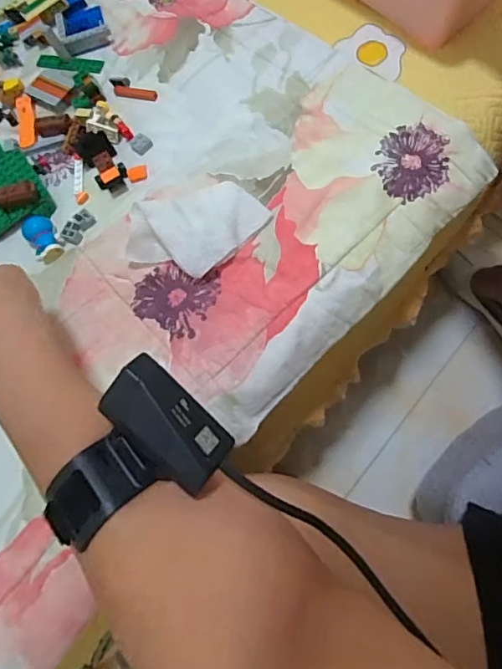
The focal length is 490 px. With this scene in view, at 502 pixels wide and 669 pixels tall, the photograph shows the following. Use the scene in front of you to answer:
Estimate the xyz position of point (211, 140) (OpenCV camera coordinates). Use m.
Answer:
(-0.038, -0.193, 0.454)

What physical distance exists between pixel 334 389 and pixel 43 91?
446 millimetres

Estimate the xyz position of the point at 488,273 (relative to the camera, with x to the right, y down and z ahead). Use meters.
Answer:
(0.389, -0.108, 0.777)

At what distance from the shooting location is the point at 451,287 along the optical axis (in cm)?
83.8

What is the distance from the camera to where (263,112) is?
1.474 ft

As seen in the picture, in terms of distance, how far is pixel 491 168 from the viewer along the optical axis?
43.1cm

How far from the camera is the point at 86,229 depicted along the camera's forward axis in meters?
0.45

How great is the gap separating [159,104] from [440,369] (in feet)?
2.02

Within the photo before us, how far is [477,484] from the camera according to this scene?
55.0 cm

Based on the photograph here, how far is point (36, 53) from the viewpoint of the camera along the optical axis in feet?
1.72

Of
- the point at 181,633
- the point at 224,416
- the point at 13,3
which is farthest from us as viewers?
the point at 13,3

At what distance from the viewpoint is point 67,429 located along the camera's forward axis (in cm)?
29.9

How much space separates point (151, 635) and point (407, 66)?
47.9 centimetres

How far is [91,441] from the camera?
0.974ft

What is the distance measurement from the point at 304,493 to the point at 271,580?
114 millimetres

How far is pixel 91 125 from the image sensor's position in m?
0.46

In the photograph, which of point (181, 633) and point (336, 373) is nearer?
point (181, 633)

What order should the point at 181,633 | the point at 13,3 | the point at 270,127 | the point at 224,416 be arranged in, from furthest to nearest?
1. the point at 13,3
2. the point at 270,127
3. the point at 224,416
4. the point at 181,633

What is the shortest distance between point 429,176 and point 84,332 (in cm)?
32.8

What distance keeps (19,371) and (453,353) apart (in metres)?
0.71

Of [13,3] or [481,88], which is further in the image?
[13,3]

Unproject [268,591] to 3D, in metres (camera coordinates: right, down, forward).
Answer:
(0.011, 0.111, 0.275)

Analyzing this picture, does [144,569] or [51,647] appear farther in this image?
[51,647]
